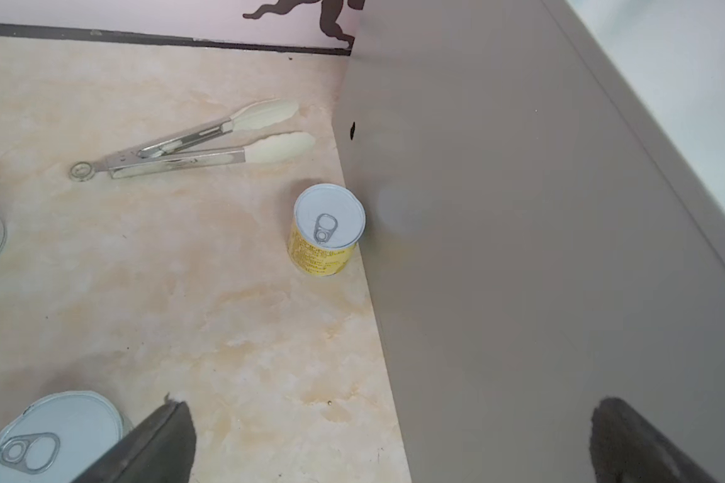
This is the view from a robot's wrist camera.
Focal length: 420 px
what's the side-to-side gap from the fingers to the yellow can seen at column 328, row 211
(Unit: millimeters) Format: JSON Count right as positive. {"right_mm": -57}
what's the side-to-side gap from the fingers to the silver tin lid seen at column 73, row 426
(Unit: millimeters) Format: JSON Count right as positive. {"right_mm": -209}
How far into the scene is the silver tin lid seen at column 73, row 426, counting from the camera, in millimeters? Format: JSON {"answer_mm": 283}
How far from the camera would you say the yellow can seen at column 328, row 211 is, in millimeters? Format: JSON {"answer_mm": 440}
